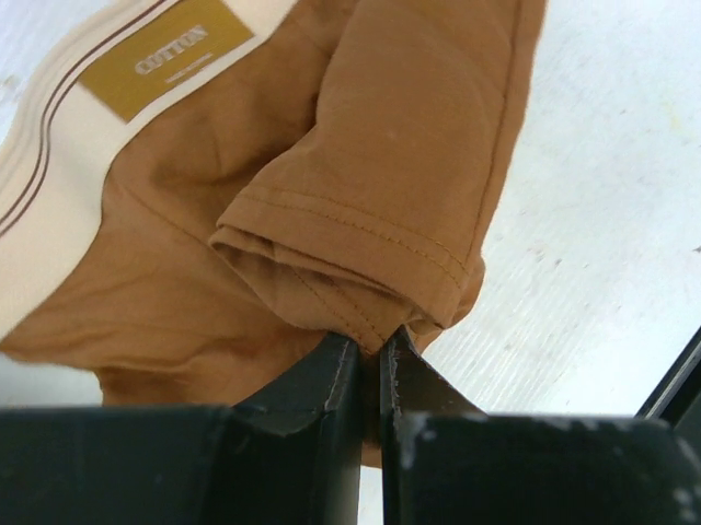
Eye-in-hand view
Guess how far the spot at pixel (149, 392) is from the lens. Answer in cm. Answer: approx. 20.0 centimetres
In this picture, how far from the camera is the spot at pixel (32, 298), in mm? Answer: approx. 189 millimetres
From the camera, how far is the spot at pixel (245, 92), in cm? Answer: approx. 17.3 centimetres
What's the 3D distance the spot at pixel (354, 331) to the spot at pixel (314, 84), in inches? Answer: approx. 3.9 inches
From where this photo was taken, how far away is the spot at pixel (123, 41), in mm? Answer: approx. 167 millimetres
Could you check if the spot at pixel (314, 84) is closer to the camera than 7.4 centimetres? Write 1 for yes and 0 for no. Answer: 0
